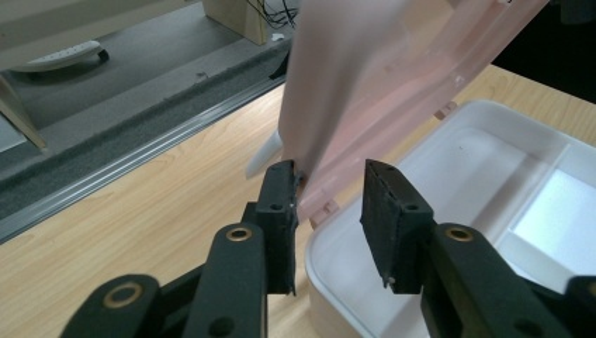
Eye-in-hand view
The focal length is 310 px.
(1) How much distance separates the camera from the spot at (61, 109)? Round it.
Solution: 55 in
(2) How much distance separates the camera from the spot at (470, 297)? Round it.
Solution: 2 in
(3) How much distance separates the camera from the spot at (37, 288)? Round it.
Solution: 11 in
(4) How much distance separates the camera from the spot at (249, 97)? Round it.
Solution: 55 in
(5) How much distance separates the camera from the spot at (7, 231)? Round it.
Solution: 40 in
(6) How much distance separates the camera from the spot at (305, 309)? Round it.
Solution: 11 in
